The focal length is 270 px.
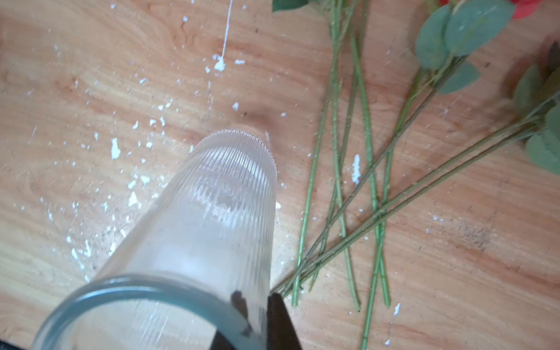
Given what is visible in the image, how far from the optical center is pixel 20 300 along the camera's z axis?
0.938 feet

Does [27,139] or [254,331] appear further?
[27,139]

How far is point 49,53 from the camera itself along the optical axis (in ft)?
0.86

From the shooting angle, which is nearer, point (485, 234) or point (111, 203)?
point (111, 203)

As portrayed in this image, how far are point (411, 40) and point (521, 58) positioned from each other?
0.354ft

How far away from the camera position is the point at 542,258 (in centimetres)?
30.7

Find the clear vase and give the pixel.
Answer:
(211, 212)

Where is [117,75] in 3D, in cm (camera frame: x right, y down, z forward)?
(-17.4, -10.0, 26.8)

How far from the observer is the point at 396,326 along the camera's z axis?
0.31 m

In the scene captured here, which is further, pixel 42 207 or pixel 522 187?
pixel 522 187

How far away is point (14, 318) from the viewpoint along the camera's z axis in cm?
28.8

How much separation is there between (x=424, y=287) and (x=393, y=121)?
161mm

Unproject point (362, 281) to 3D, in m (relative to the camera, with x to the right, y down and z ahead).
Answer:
(0.082, 0.101, 0.300)

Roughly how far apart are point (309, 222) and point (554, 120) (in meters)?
0.22

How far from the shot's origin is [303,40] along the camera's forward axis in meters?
0.27

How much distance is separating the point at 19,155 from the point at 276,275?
0.30 m

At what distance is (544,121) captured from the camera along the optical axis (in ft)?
0.86

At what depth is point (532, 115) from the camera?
0.861 ft
